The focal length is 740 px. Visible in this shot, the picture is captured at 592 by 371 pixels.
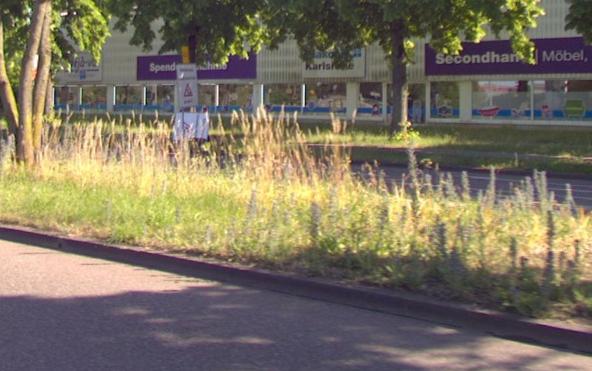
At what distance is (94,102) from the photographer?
166 feet

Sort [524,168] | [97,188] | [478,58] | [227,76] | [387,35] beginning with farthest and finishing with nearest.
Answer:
[227,76], [478,58], [387,35], [524,168], [97,188]

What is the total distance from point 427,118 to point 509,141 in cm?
636

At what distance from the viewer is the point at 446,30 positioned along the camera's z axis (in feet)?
103

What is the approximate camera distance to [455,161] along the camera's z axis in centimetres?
2282

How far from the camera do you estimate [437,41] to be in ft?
104

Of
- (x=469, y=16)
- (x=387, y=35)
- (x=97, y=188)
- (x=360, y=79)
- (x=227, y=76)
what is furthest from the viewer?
(x=227, y=76)

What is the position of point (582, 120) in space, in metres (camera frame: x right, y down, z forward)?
(11.83, -2.77, 33.21)

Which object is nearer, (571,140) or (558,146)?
(558,146)

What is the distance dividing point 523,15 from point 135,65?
85.4 feet

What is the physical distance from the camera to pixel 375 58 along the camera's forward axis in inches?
1470

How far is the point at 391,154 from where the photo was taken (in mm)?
24037

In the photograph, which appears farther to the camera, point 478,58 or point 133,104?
point 133,104

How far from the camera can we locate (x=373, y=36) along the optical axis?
1237 inches

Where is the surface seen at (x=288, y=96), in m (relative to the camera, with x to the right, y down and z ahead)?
(-0.42, -4.64, 40.05)

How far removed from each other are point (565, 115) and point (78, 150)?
1084 inches

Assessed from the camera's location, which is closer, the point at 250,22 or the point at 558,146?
the point at 558,146

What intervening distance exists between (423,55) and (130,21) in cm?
1460

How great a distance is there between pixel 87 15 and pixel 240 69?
9.26 m

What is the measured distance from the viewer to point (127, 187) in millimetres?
9310

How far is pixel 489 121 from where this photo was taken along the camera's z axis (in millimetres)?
35204

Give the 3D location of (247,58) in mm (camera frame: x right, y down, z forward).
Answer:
(-2245, -5607, 33712)

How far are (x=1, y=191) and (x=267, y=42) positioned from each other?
24.6 metres
